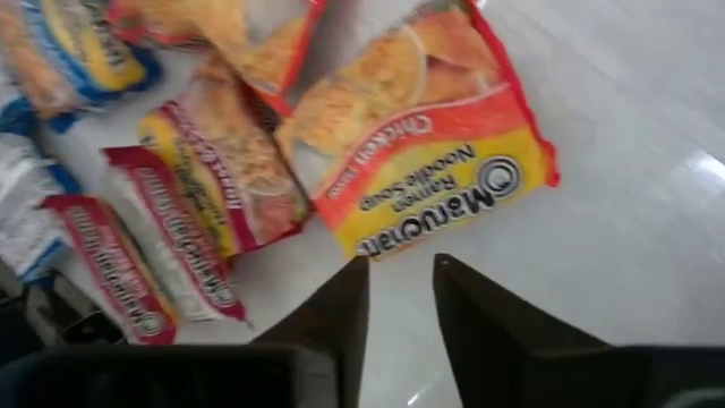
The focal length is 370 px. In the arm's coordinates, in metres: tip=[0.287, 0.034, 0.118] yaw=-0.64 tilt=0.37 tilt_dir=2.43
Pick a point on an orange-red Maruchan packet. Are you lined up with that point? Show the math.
Orange-red Maruchan packet: pixel (416, 147)
Where the gripper would land: (448, 187)
Offset right in the picture ≈ -0.019 m
Offset up in the picture ≈ 0.020 m
Picture right, in the arm's axes = (cos(yaw), sin(yaw)) = (cos(-0.64), sin(-0.64)) = (0.802, -0.597)
Picture up, in the arm's axes = (-sin(yaw), cos(yaw)) = (0.597, 0.802)
Move = offset right * picture right + offset up * picture up = -0.019 * (0.802, -0.597) + 0.020 * (0.597, 0.802) = (-0.003, 0.027) m
Goal = tip + move = (0.287, 0.034) + (-0.003, 0.027) = (0.284, 0.061) m
Distance to move = sqrt((-0.003)^2 + 0.027^2) = 0.027 m
Lined up (within 0.02 m)? 0.027 >= 0.02, so no
